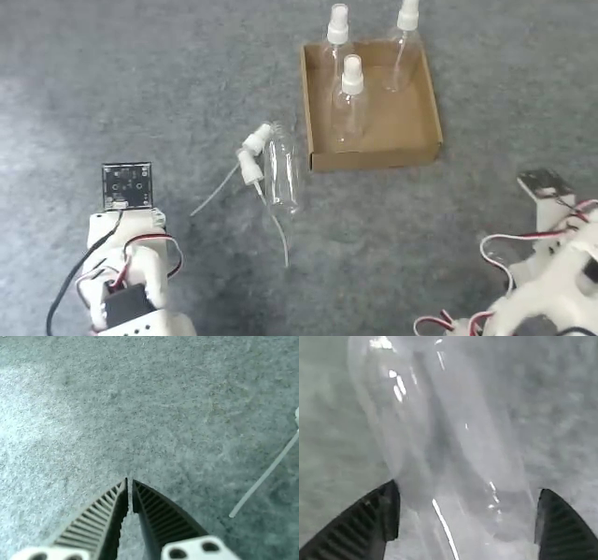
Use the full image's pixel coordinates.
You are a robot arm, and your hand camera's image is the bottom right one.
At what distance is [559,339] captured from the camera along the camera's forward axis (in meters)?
0.12

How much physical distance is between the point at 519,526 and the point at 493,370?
0.06 metres

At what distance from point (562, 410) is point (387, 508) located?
2.87 inches

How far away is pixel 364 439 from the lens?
0.485ft

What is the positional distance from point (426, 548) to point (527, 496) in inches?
2.05

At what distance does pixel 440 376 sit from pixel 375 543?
59 millimetres

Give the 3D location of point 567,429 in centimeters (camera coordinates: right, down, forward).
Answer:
(4.5, -0.7, 14.0)

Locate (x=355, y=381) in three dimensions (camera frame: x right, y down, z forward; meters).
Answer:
(-0.035, -0.025, 0.136)

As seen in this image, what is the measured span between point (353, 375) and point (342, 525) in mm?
58

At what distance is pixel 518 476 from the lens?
0.14 m

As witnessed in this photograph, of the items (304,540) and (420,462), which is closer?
(420,462)

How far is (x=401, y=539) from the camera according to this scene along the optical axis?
0.17 metres

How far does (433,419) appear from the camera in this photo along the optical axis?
5.27 inches

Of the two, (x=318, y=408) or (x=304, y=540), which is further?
(x=304, y=540)

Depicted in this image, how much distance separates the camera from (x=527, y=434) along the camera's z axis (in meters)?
0.14

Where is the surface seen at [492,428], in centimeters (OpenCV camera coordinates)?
(1.6, -0.7, 13.6)

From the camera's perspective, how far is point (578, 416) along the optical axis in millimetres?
138

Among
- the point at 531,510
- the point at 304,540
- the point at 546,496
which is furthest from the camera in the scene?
the point at 304,540

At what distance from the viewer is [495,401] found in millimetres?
135

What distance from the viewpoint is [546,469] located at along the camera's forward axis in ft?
0.49

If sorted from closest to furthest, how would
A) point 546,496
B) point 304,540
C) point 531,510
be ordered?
point 546,496 < point 531,510 < point 304,540

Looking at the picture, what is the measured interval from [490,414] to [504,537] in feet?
0.18
